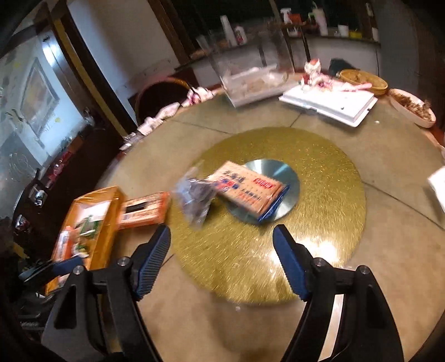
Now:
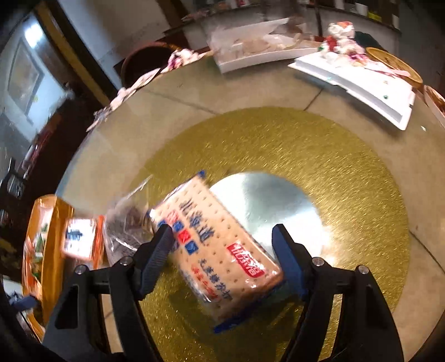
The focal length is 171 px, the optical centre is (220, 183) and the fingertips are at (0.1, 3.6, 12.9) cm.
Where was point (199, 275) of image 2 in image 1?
[243, 195]
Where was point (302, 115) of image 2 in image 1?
[288, 130]
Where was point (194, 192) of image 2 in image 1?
[230, 166]
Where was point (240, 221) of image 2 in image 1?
[258, 173]
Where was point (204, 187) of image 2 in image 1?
[234, 164]
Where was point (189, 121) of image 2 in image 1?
[214, 140]
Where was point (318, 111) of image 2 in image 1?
[299, 126]
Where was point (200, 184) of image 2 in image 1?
[231, 163]
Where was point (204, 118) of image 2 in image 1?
[224, 137]
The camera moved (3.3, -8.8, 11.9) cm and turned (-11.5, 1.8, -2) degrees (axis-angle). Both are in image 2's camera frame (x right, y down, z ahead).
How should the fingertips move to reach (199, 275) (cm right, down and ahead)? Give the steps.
Same point in image 1: (243, 195)
Lens distortion: too large to triangulate
Depth by eye ≈ 10.3 cm
Right of the camera ≈ -1.4 cm
Down from the camera ≈ 6.1 cm
From the fingertips = (right, down, depth) - fingertips = (-1.4, 6.1, 10.3) - (0.1, 3.6, 12.9) = (-1.5, 2.5, -2.6) cm
Would closing now pinch that exact spot? maybe
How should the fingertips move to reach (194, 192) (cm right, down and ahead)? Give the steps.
Same point in image 1: (230, 166)
Lens distortion: small
With the camera's turn undone = (230, 166) rotated by (11.5, -1.8, 2) degrees = (226, 130)
Disparity in y = 130 - 192 = -62 px
Pixels from centre = 130 - 183 = -53 px
Depth = (focal length * move down - pixels from centre * move ahead) / disparity = (171 * (-8.8) - (-53) * 11.9) / (-62) = (-1504.8 - (-630.7)) / (-62) = -874.1 / (-62) = 14.1 cm
Right of the camera = (x - centre x) * depth / focal length = (194 - 220) * 14.1 / 171 = -2.1 cm
Down from the camera = (y - centre y) * depth / focal length = (192 - 183) * 14.1 / 171 = 0.7 cm
From the fingertips = (right, down, depth) - fingertips = (-2.1, 0.7, 14.1) - (0.1, 3.6, 12.9) = (-2.2, -2.9, 1.2) cm
Would closing now pinch that exact spot? no
